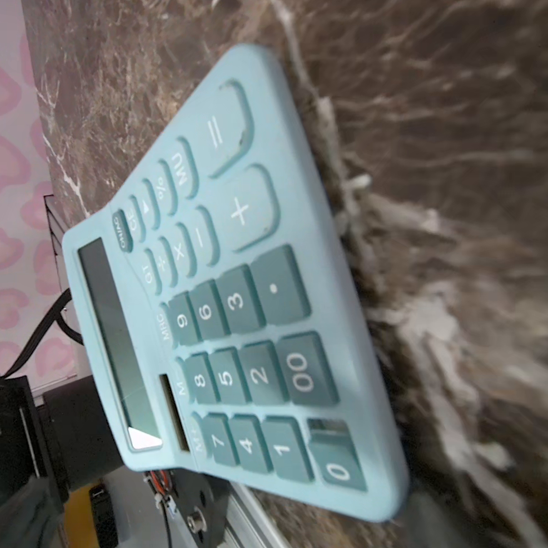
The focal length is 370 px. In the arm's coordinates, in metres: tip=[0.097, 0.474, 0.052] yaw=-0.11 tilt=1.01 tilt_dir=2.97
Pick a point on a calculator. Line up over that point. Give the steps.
Calculator: pixel (232, 355)
Going straight down, the gripper lands at: (284, 469)
Offset right in the picture ≈ -0.024 m
Offset up in the picture ≈ 0.023 m
Picture right, in the arm's axes = (cos(yaw), sin(yaw)) = (cos(-0.11), sin(-0.11)) = (0.994, -0.110)
Picture up, in the arm's axes = (-sin(yaw), cos(yaw)) = (0.110, 0.994)
Move = offset right · picture right + offset up · picture up = -0.024 · (0.994, -0.110) + 0.023 · (0.110, 0.994) = (-0.021, 0.026) m
New position = tip + move = (0.097, 0.474) + (-0.021, 0.026) = (0.076, 0.500) m
Distance to move = √((-0.021)² + 0.026²) = 0.033 m
Lined up already (within 0.02 m)? 0.033 ≥ 0.02, so no
